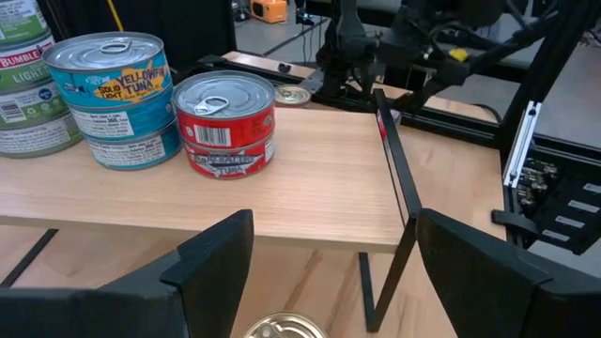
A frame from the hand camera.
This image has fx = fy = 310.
Prompt: The spot at (206, 118) is how far from the camera?
a. 23.2 centimetres
b. 111.2 centimetres
c. 50.7 centimetres
Response: a. 23.2 centimetres

Prompt: between the spot at (169, 24) and the spot at (205, 89) which is further from camera
a. the spot at (205, 89)
b. the spot at (169, 24)
Response: b. the spot at (169, 24)

Prompt: I want to know how far the spot at (113, 131) is from the camera.
a. 13.3 centimetres
b. 24.4 centimetres
Response: b. 24.4 centimetres

